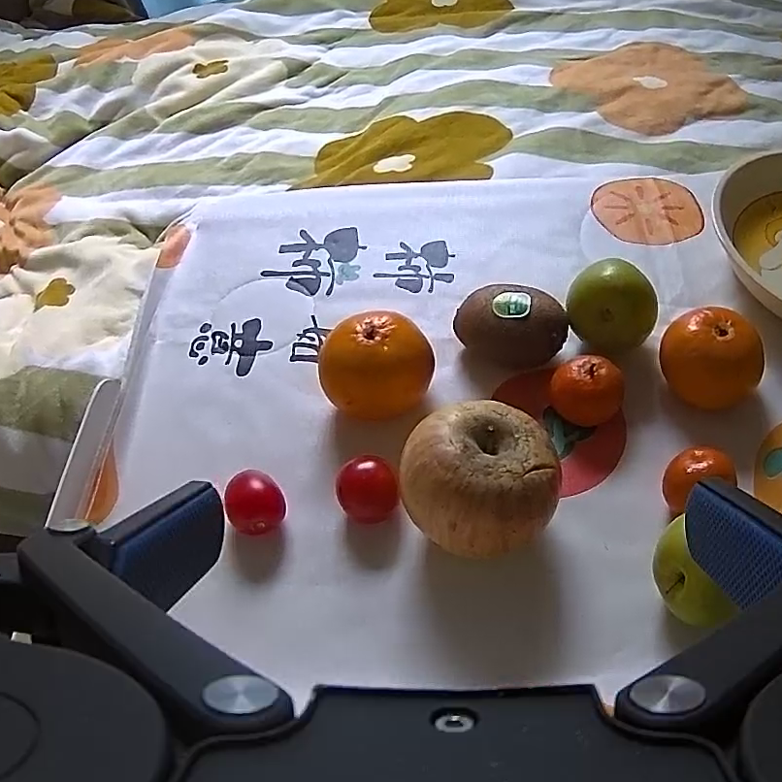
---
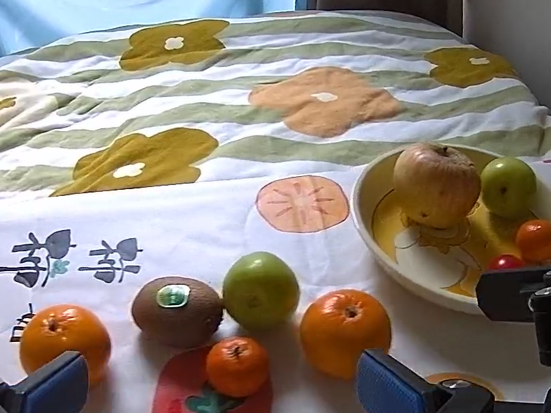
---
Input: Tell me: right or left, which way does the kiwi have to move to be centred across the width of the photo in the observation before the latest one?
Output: Left
